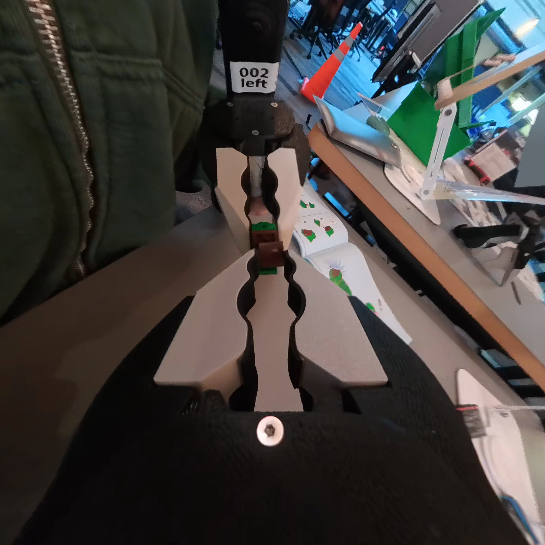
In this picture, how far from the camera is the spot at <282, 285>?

29.8 cm.

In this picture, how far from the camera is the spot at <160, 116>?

15.1 cm.

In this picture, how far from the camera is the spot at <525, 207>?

44.4 cm.

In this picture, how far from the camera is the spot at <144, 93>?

13.5 cm.

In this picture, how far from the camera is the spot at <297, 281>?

10.4 cm.

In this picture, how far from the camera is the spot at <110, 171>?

14.9 cm.

